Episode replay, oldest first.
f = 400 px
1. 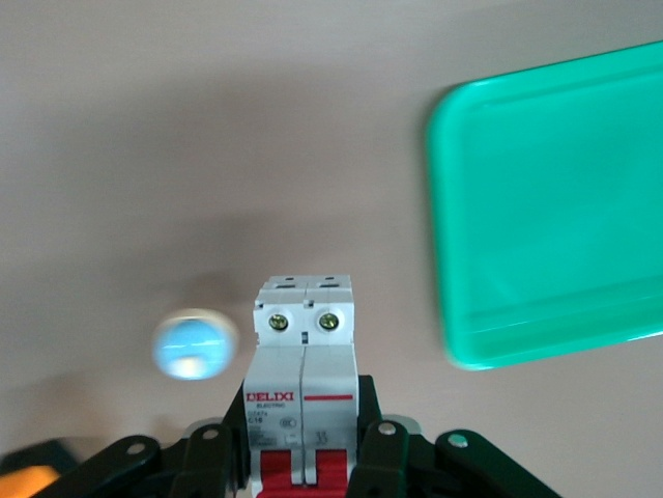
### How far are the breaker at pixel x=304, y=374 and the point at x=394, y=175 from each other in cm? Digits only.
22.6

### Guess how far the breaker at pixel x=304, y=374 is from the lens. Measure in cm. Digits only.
13.3

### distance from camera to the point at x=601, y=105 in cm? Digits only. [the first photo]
31.2

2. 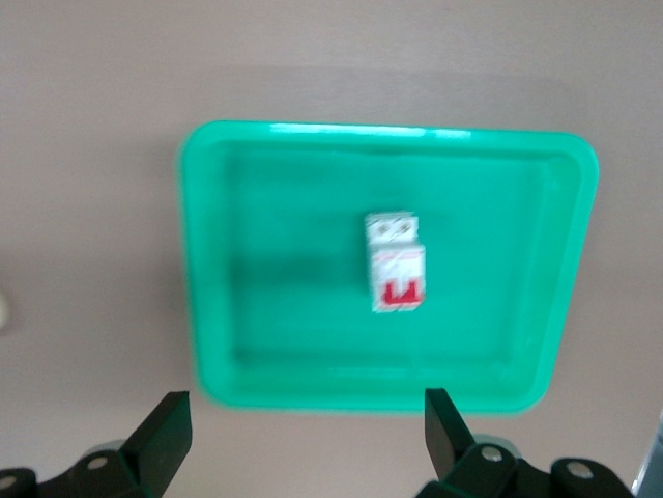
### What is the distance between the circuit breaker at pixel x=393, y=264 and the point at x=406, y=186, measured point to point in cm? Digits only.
8.1

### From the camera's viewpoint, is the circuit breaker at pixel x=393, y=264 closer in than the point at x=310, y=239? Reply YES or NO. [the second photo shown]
YES

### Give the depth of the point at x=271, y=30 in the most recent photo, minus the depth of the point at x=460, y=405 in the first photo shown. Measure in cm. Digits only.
-13.9

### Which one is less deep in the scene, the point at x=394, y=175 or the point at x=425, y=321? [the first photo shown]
point at x=394, y=175

